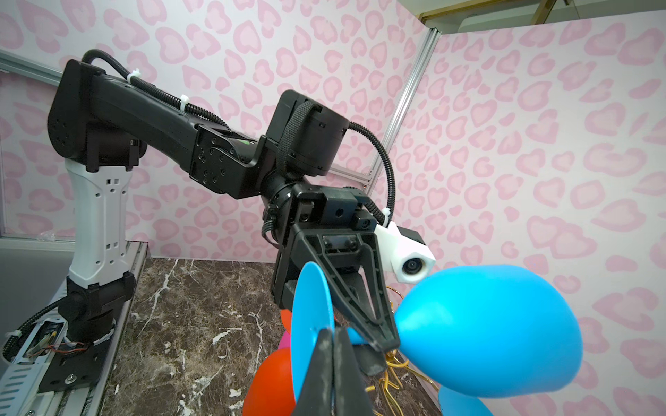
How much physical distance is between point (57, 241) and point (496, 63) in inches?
51.49

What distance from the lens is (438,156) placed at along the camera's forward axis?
2.598 feet

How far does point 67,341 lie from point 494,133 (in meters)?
1.057

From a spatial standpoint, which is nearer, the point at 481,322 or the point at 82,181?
the point at 481,322

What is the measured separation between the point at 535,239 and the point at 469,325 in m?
0.591

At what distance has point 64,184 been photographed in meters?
0.588

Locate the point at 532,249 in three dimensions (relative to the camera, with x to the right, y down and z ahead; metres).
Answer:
(0.477, 0.090, 0.548)

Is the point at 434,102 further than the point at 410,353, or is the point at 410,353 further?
the point at 434,102

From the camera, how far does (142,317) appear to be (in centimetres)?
52.7

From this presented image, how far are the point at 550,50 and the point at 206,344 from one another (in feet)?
3.516

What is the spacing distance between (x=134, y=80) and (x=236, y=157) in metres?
0.215

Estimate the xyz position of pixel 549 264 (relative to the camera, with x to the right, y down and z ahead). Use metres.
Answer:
(0.490, 0.116, 0.521)

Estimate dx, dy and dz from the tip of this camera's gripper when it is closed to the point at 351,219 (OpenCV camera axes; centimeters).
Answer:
(1.8, -4.2, 9.9)

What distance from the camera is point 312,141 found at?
0.219 metres

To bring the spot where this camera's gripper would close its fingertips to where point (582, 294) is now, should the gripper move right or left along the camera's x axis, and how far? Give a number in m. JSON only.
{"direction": "right", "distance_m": 0.512}

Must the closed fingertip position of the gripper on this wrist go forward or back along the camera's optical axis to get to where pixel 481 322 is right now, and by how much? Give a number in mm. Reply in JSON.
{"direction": "forward", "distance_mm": 27}

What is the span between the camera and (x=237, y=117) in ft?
2.316

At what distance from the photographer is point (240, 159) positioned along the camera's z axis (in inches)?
9.37

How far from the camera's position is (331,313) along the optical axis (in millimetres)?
91

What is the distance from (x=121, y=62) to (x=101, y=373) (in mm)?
617

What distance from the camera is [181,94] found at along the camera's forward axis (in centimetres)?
62.2

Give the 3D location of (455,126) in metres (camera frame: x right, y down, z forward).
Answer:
(0.406, -0.252, 0.761)

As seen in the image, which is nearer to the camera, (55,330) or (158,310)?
(55,330)

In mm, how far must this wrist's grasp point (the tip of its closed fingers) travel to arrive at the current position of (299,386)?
51

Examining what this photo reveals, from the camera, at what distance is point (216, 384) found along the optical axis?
0.470m

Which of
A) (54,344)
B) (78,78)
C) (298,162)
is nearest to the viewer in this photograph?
(298,162)

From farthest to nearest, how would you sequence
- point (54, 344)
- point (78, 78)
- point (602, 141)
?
1. point (602, 141)
2. point (54, 344)
3. point (78, 78)
